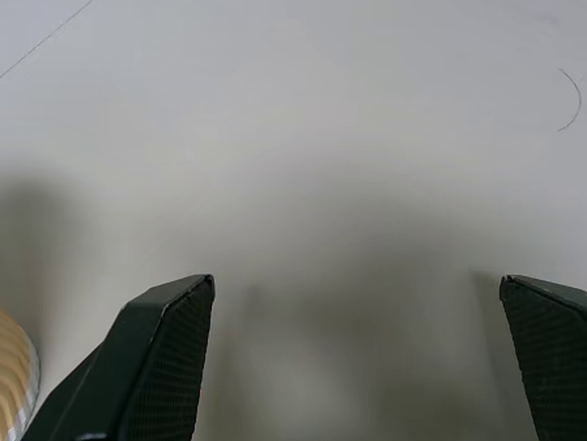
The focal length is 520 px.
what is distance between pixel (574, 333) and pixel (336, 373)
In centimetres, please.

6.0

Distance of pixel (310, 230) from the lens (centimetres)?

14.7

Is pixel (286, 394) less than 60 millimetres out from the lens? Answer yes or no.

No

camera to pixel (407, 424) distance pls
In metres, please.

0.110

